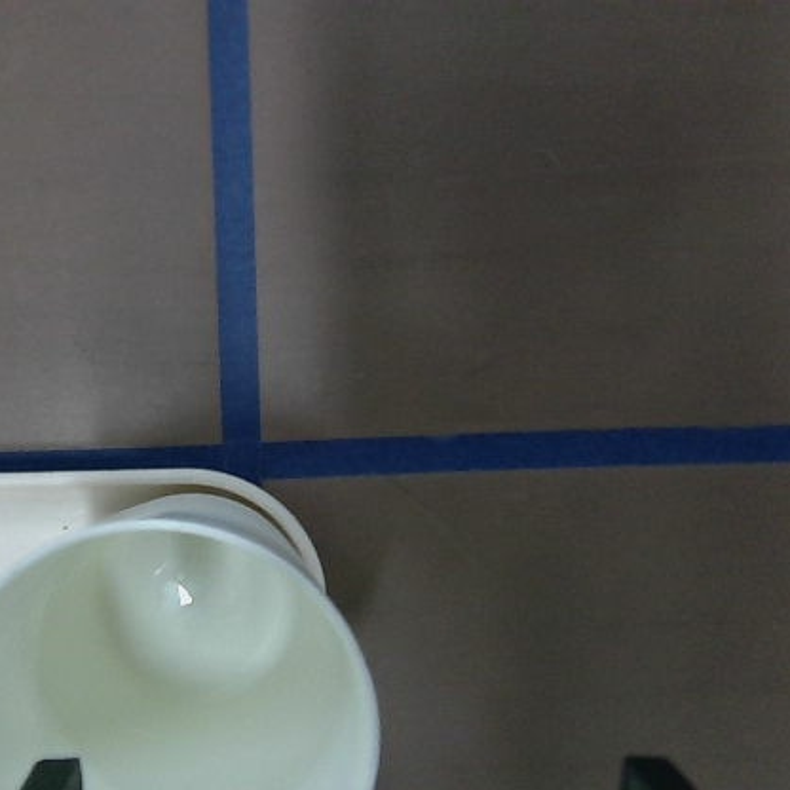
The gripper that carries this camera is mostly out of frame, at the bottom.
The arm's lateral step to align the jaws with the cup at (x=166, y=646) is 1.8 inches to the left.
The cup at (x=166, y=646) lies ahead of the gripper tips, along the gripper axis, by 2.9 inches.
